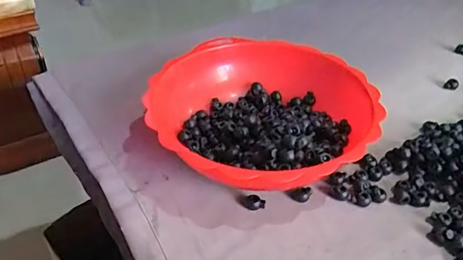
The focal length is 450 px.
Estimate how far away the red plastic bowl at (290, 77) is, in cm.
49.4
